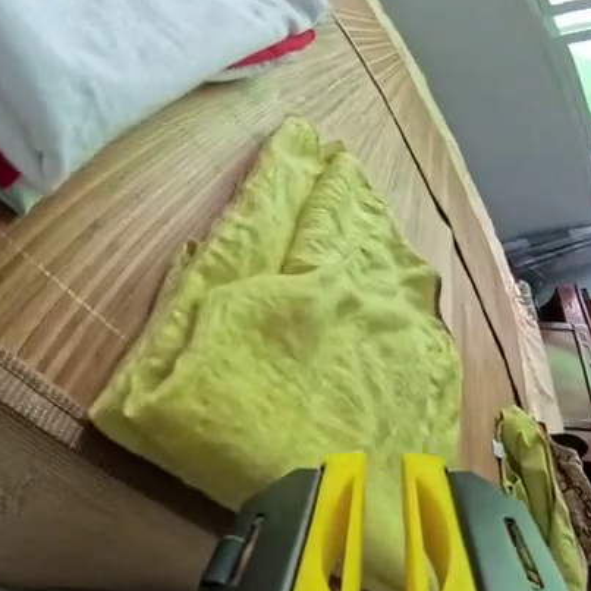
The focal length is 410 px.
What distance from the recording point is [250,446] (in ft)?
0.55

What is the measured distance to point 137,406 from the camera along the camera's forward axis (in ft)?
0.47

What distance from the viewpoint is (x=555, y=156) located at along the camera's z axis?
7.625 feet

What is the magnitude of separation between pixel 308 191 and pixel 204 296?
0.18 metres

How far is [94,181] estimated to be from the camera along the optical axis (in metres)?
0.20

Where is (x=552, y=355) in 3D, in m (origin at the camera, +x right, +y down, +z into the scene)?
(1.393, 0.241, 1.998)

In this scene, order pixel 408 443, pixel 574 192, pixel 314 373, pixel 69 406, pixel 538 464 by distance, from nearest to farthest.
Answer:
pixel 69 406 → pixel 314 373 → pixel 408 443 → pixel 538 464 → pixel 574 192

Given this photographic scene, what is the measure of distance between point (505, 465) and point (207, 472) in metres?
0.74

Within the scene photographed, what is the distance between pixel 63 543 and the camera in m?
0.15

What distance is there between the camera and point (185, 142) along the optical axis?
27.5 centimetres

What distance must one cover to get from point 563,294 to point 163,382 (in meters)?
2.75

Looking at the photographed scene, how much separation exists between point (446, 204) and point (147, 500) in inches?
38.38

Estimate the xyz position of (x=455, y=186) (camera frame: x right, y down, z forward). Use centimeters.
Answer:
(47.0, -36.3, 126.0)

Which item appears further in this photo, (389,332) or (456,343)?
(456,343)

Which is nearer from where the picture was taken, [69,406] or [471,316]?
[69,406]

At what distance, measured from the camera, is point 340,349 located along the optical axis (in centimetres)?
27.0

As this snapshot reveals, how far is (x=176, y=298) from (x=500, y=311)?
1364 millimetres

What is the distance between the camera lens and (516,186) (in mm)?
2511

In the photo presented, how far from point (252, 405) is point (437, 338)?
381 millimetres

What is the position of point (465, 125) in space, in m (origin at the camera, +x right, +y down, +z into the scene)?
(0.927, -1.079, 2.357)

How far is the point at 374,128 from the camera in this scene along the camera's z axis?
2.248ft

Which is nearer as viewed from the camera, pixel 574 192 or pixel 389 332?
pixel 389 332

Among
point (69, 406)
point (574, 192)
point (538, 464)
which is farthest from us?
point (574, 192)
